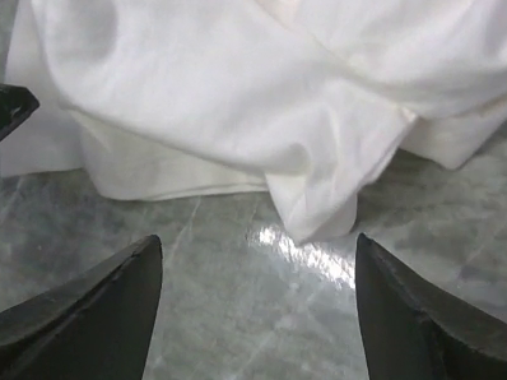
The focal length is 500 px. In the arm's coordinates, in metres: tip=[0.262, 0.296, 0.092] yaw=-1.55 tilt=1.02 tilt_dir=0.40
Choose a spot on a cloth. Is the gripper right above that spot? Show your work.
Cloth: pixel (219, 38)
Going straight down, the gripper lands at: (361, 237)
Error right in the picture ≈ -0.041 m
Error up in the picture ≈ 0.082 m
Picture right, in the arm's axes = (cos(yaw), sin(yaw)) = (cos(-1.55), sin(-1.55)) = (0.021, -1.000)
Picture up, in the arm's axes = (-sin(yaw), cos(yaw)) = (1.000, 0.021)
Move = error right × picture right + error up × picture up = -0.041 × (0.021, -1.000) + 0.082 × (1.000, 0.021) = (0.081, 0.043) m
Goal = tip + move = (0.262, 0.296) + (0.081, 0.043) = (0.343, 0.339) m
Distance to move = √(0.081² + 0.043²) = 0.092 m
Lined up (within 0.02 m)? 0.092 ≥ 0.02, so no
